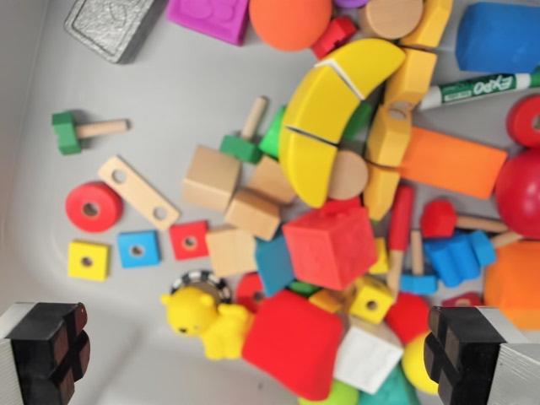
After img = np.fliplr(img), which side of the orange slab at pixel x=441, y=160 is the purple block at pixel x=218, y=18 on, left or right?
right

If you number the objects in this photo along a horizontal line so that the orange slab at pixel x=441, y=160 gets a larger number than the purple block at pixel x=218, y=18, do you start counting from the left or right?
left

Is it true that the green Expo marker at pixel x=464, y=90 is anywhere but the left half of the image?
yes

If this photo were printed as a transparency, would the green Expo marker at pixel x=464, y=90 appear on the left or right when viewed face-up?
right

